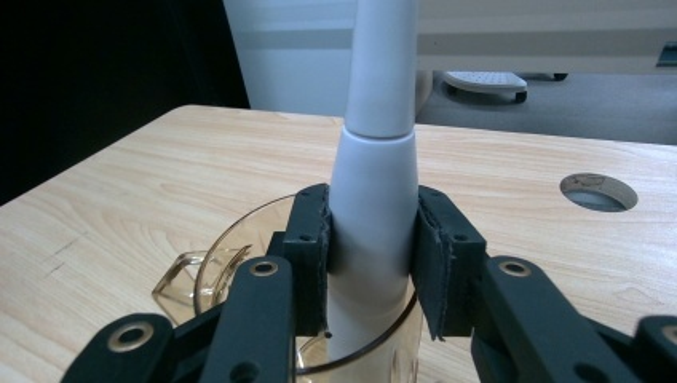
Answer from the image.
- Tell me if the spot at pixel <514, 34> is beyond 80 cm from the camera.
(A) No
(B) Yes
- B
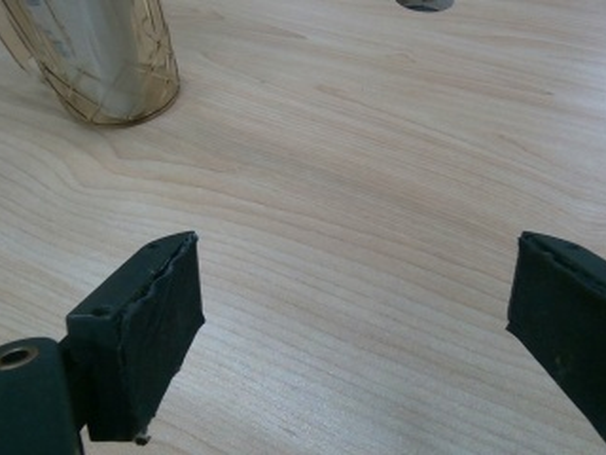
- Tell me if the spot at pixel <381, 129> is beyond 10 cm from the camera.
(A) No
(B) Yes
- B
